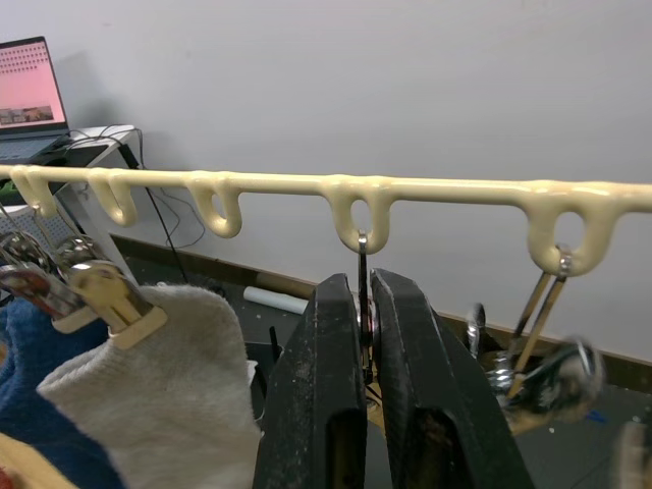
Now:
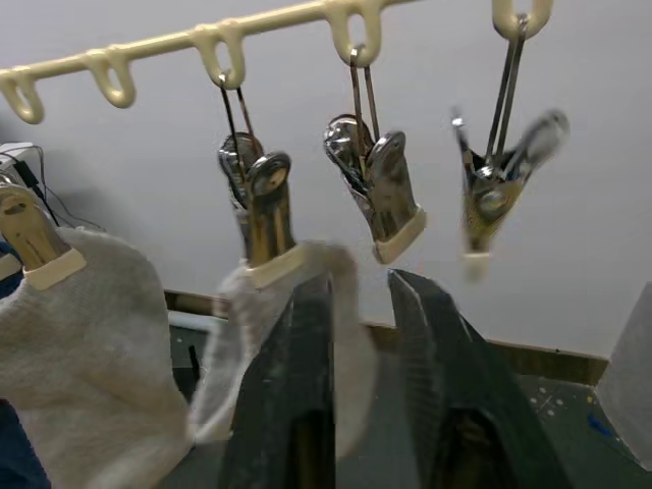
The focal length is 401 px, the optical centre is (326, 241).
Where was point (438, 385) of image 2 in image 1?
on the gripper
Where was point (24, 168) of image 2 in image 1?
[127, 151]
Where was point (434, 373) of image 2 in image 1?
on the gripper
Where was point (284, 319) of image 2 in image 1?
on the gripper
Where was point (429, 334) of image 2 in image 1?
on the gripper
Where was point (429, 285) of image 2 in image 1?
on the gripper
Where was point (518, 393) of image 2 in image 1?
on the gripper
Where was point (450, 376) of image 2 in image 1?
on the gripper
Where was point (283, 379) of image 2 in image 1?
on the gripper
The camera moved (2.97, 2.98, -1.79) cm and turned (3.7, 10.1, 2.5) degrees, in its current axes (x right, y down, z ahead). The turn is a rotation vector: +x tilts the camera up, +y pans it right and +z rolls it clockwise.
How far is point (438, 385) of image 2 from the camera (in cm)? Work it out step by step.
In image 1: it moves with the camera, so can't triangulate
Estimated depth ≈ 6.5 cm
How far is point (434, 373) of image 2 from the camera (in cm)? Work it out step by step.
In image 1: it moves with the camera, so can't triangulate
Estimated depth ≈ 6.7 cm
